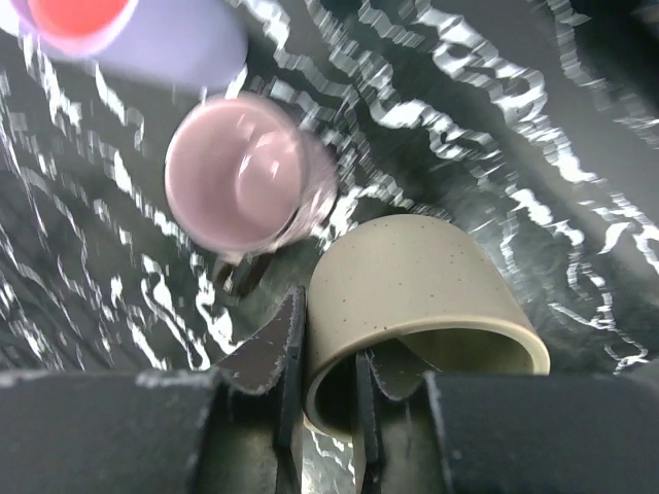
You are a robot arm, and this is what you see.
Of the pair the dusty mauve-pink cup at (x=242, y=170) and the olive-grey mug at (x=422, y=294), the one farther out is the dusty mauve-pink cup.
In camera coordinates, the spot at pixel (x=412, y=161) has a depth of 11.2 inches.
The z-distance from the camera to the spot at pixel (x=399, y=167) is 11.3 inches.
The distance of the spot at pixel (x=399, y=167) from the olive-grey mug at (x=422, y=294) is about 8.2 inches.
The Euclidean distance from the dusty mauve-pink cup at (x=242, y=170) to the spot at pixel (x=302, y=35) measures 4.5 inches.
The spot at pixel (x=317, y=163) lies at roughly 10.5 inches from the camera.
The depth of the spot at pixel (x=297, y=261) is 12.3 inches.
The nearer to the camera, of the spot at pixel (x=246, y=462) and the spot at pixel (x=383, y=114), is the spot at pixel (x=246, y=462).
